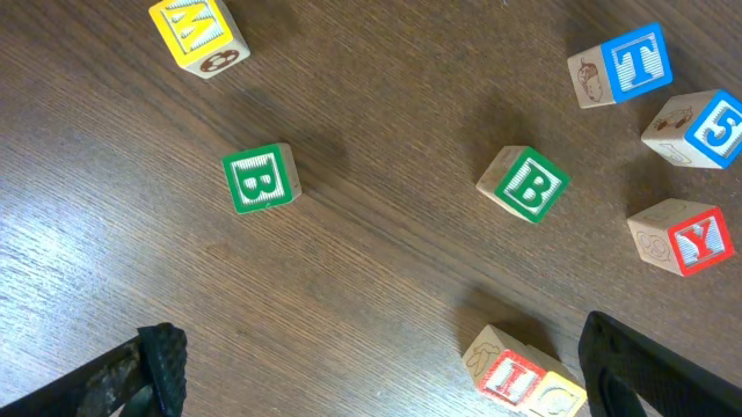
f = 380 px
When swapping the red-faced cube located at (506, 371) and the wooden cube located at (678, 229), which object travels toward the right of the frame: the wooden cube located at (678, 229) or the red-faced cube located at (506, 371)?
the red-faced cube
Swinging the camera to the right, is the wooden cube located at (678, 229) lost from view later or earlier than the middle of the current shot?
later
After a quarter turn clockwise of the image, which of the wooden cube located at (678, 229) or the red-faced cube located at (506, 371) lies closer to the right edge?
the wooden cube
